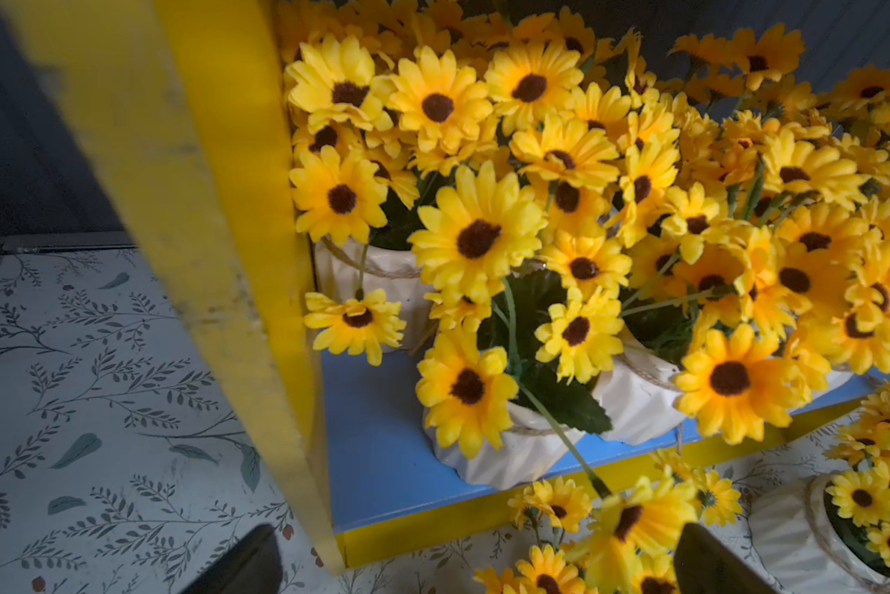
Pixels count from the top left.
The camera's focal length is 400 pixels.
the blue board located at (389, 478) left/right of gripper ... left
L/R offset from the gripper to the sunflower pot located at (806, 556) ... 283 mm right
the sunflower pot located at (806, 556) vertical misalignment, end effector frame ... 240 mm down
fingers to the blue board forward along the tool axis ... 96 mm
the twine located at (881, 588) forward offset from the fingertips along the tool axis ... 128 mm
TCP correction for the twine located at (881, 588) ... 318 mm right, 234 mm down
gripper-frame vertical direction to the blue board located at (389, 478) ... down
